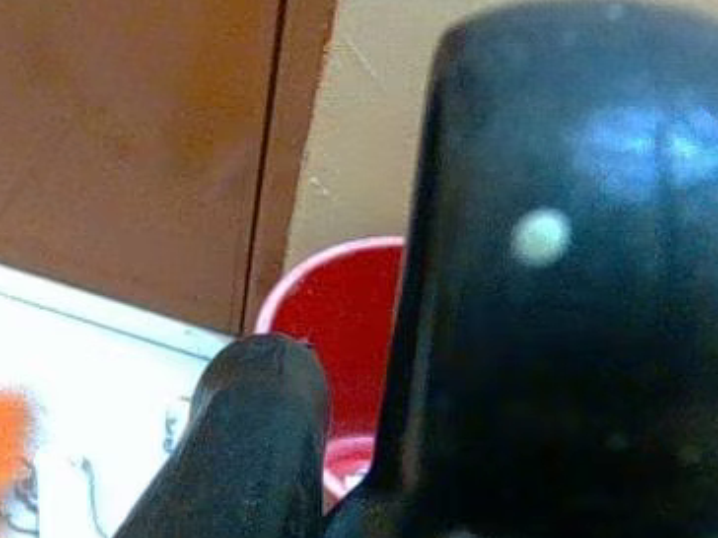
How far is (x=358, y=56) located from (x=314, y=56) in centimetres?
3.5

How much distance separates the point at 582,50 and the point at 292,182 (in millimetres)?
698

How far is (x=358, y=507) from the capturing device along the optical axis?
6.4 centimetres

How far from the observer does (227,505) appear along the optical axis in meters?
0.061

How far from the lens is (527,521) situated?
0.058 m

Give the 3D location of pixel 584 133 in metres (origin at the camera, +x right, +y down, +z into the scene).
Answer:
(0.014, -0.009, 0.052)

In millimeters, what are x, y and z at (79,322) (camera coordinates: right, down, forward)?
(-310, 59, 877)

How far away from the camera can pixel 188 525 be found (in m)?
0.061

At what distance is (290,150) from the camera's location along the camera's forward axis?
2.356 ft

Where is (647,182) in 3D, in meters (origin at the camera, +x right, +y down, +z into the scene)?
(0.018, -0.005, 0.051)

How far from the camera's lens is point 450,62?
0.060m

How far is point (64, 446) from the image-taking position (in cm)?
78.2

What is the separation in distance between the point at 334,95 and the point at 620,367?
62.3cm

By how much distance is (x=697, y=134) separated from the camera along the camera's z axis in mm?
52

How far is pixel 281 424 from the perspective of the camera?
0.231 feet

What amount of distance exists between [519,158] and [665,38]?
0.015m

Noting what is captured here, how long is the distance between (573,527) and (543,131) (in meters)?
0.028
